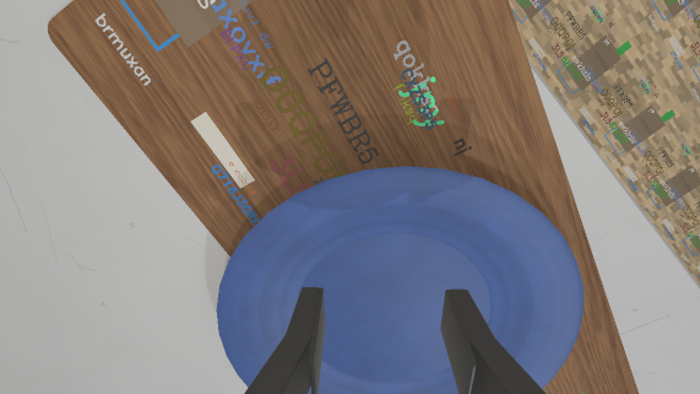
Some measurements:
Operator: which is nearer, the spot at (651, 131) or the plate at (399, 285)
Robot: plate at (399, 285)
Operator: which is nearer, the spot at (516, 10) or the spot at (184, 333)
Robot: spot at (184, 333)
Operator: which is nearer, the spot at (129, 300) or the spot at (370, 32)
Robot: spot at (370, 32)
Operator: which is nearer, the spot at (499, 189) or the spot at (564, 317)
Robot: spot at (499, 189)
Operator: what's the real distance the plate at (399, 285) to the spot at (516, 10)
Use millimetres.
Robot: 882
Operator: How far are the spot at (370, 32) and the spot at (129, 300) from each other? Use millimetres.
Robot: 248
